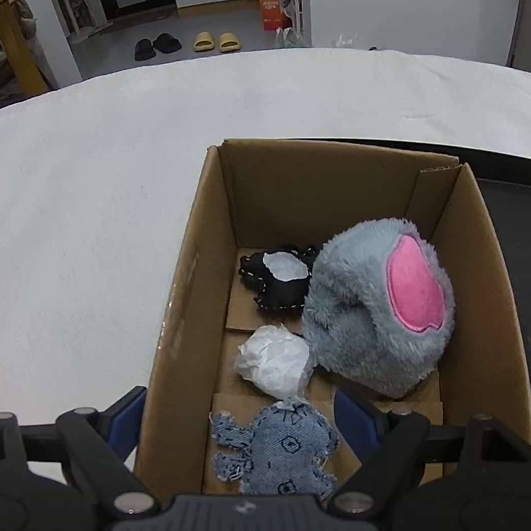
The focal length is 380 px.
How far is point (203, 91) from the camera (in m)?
0.425
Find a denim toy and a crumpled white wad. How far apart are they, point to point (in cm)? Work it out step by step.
Denim toy: pixel (274, 452), depth ≈ 16.3 cm
Crumpled white wad: pixel (274, 353), depth ≈ 18.3 cm
Gap across the image ≈ 4.3 cm
Depth gap = 18.3 − 16.3 = 2.0 cm
Straight-line distance = √(gap across the image² + depth gap²) = √(4.3² + 2.0²) = 4.7 cm
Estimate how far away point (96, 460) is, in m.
0.070
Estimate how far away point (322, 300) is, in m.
0.180
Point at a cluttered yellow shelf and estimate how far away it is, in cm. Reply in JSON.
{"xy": [11, 43], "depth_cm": 68.6}
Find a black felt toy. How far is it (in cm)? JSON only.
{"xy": [279, 280], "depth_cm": 21.2}
